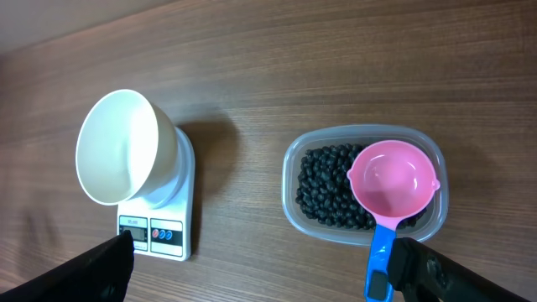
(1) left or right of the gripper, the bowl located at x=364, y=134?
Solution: Right
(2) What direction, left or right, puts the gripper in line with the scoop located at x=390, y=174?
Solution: Right
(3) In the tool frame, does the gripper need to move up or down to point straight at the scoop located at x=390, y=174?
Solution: Down
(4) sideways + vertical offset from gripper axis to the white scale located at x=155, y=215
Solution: 18.0 cm left, then 20.6 cm down
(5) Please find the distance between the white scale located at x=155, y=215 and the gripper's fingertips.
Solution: About 39.2 cm
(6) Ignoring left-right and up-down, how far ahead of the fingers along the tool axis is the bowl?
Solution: About 19.7 cm
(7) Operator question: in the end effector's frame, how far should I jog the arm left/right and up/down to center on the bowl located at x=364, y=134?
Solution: 10.3 cm right, then 3.3 cm down
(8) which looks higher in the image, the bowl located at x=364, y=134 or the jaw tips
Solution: The bowl located at x=364, y=134
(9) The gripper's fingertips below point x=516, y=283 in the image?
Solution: No
